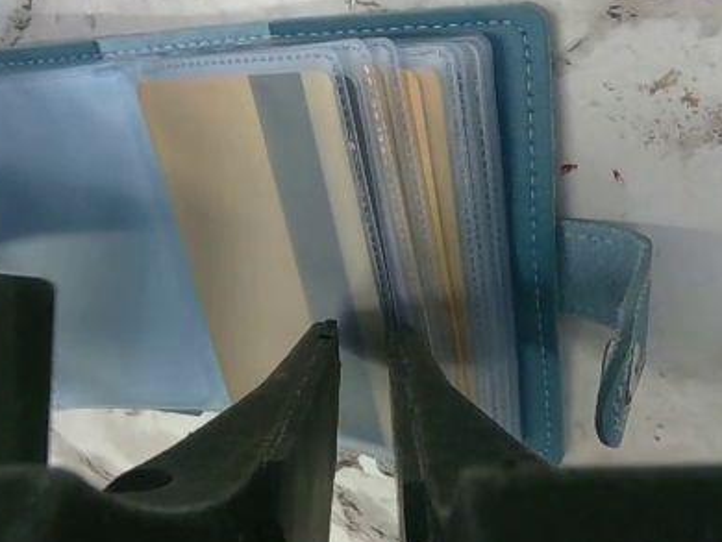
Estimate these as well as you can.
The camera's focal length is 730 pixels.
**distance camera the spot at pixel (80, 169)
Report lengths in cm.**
about 17.1 centimeters

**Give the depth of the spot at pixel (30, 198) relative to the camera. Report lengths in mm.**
about 179 millimeters

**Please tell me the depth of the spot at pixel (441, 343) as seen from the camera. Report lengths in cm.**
about 14.8 centimeters

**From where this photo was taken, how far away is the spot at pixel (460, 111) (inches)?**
about 4.9 inches

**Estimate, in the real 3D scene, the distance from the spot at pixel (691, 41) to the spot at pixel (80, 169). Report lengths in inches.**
about 5.2 inches

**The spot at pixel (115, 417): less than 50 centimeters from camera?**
yes

